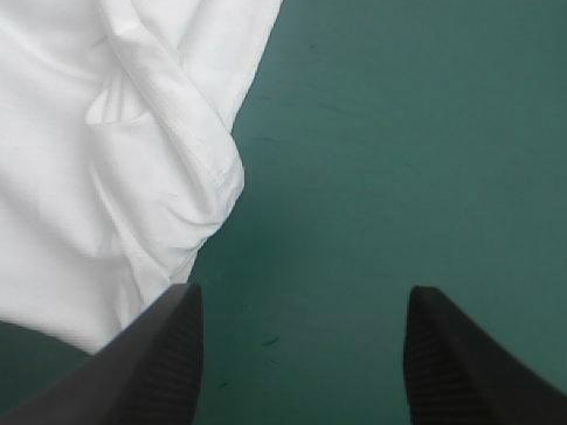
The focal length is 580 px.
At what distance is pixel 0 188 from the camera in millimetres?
280

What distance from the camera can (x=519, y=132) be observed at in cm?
31.2

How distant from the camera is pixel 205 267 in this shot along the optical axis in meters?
0.296

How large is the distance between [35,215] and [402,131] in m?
0.188

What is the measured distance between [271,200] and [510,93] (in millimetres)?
143

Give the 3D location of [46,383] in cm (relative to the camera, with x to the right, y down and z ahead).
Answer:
(-11.4, 8.2, 28.9)

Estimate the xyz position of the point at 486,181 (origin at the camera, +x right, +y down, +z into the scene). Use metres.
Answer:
(0.110, -0.017, 0.311)

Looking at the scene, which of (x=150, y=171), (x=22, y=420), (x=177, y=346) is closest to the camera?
(x=22, y=420)

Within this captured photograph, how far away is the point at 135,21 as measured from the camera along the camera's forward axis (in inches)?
10.57

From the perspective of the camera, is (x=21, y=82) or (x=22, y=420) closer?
(x=22, y=420)

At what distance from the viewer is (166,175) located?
0.870 feet

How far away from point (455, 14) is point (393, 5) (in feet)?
0.114

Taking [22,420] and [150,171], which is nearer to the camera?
[22,420]

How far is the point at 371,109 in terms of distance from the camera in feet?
0.991

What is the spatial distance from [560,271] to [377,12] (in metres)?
0.173

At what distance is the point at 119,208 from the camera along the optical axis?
0.273 metres

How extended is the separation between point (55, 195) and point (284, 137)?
11.5 centimetres

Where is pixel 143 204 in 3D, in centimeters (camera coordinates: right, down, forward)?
(-6.3, -0.4, 26.2)

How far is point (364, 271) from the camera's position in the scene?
0.305 meters

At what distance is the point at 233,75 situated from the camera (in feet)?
0.955

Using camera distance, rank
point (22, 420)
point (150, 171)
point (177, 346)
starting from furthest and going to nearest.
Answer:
point (150, 171)
point (177, 346)
point (22, 420)

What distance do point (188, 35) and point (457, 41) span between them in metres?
0.143
